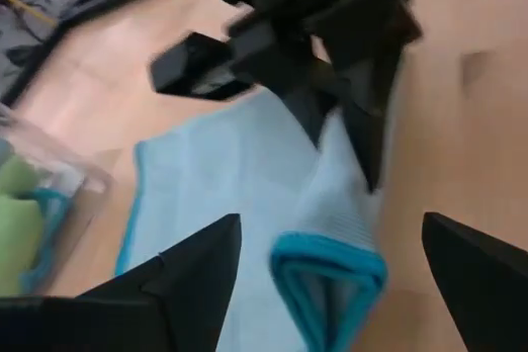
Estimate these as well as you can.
- Robot, is the green towel at (x=8, y=249) under 160 mm from your finger tips? Reply YES or NO.
- NO
- With respect to the gripper, is the light blue towel at (x=233, y=164) located on the left or on the right?
- Left
- Looking at this photo, what's the depth of the light blue towel at (x=233, y=164) in millimeters?
- 228 mm
